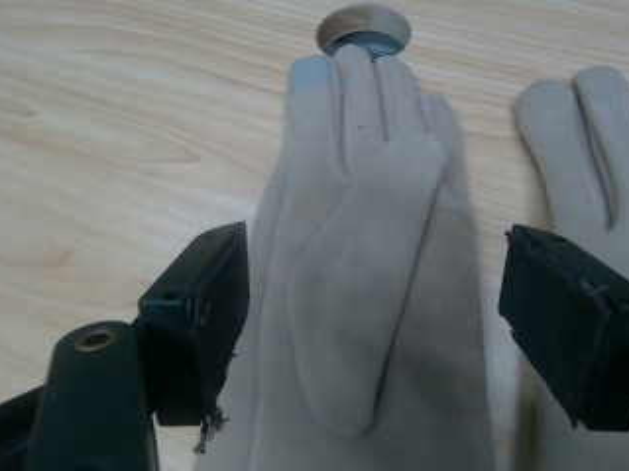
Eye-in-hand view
<question>Say the depth of the spot at pixel <183, 73>. (Unit: centimetres)</question>
<answer>22.6 centimetres.</answer>
<question>does the beige glove at <370, 246> exceed 30 centimetres in distance from the camera
Write 1 for yes and 0 for no.</question>
<answer>0</answer>
<question>Need depth of the spot at pixel <488, 183> from the camera. (Unit: centimetres)</question>
<answer>17.3 centimetres.</answer>
<question>In this picture, how far from the camera is the spot at pixel <563, 114> in centimetres?</question>
<answer>17.0 centimetres.</answer>
<question>Is the spot at pixel <274, 148> nearer to the camera than the spot at pixel <470, 205>, or the other way round?</question>
<answer>The spot at pixel <470, 205>.</answer>
